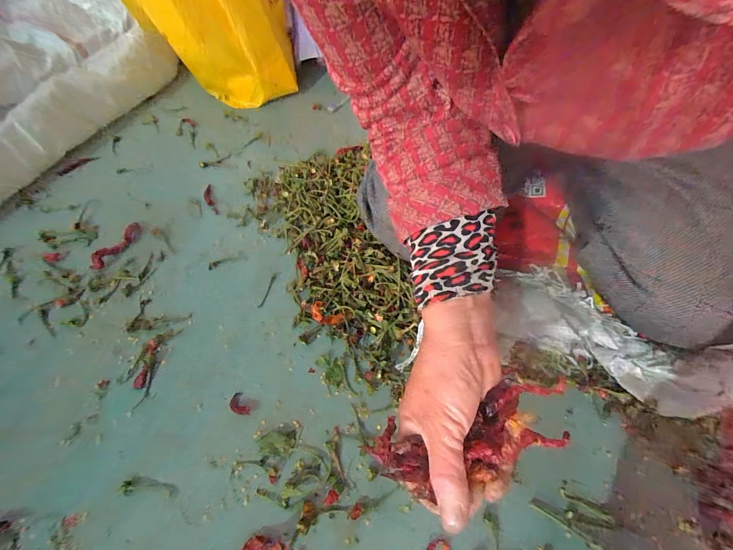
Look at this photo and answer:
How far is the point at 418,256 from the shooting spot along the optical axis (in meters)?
0.241

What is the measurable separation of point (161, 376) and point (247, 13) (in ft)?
1.883

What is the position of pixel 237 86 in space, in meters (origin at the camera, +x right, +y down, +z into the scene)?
(-0.232, -0.338, 0.572)

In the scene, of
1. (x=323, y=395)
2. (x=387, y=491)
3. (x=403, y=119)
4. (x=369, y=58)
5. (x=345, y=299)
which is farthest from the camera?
(x=345, y=299)

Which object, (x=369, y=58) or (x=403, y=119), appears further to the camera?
(x=403, y=119)

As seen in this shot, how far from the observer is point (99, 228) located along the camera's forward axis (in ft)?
1.431

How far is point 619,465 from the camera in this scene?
11.56 inches

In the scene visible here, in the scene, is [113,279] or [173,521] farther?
[113,279]

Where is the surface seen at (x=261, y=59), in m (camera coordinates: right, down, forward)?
(-0.183, -0.377, 0.556)

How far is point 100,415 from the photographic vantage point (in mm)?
305

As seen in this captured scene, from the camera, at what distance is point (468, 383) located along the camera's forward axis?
198 mm

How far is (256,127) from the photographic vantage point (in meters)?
0.559

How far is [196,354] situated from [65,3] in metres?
0.786

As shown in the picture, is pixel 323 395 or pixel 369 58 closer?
pixel 369 58

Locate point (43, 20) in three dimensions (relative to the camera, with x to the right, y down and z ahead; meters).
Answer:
(-0.587, -0.464, 0.580)

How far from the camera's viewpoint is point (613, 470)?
29.1 cm

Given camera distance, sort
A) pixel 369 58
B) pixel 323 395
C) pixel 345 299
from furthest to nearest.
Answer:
pixel 345 299 → pixel 323 395 → pixel 369 58

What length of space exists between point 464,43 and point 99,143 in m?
0.664

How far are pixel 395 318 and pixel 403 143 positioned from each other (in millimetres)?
179

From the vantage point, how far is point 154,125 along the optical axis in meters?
0.570

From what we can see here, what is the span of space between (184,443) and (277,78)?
59.0cm

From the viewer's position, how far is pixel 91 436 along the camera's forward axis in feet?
0.980

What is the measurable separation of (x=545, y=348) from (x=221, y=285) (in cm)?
38.0
